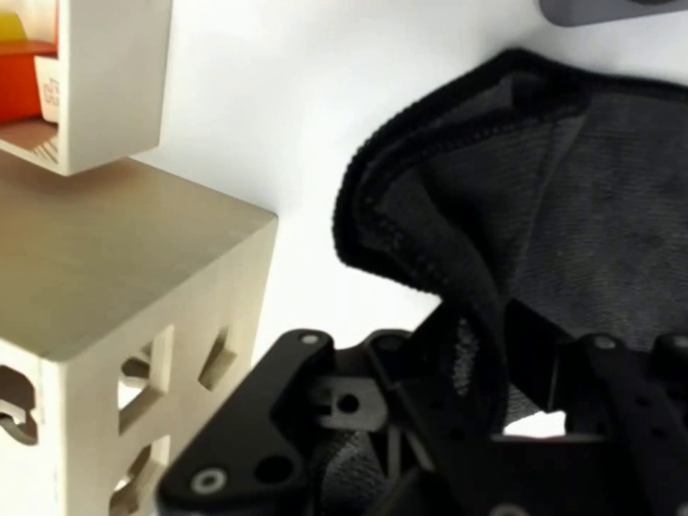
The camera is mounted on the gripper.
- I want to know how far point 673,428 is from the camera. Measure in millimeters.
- 84 millimeters.
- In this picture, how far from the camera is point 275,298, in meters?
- 0.301 meters.
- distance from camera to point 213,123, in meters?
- 0.271 meters.
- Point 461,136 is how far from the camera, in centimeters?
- 15.8 centimeters.
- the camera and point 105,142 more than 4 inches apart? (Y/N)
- Y.
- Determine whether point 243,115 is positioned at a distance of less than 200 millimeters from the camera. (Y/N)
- N.
